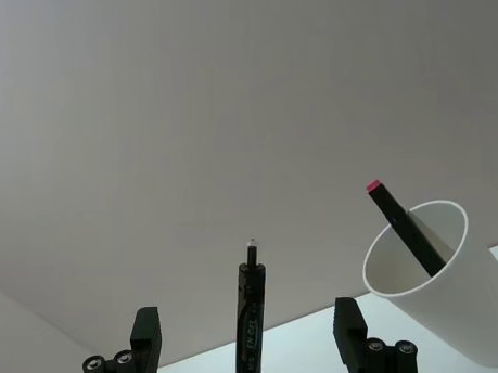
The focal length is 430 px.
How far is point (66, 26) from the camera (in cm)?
39.9
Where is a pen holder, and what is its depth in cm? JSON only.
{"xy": [470, 305], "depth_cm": 28.2}
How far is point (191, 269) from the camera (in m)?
0.577
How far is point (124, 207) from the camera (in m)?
0.542
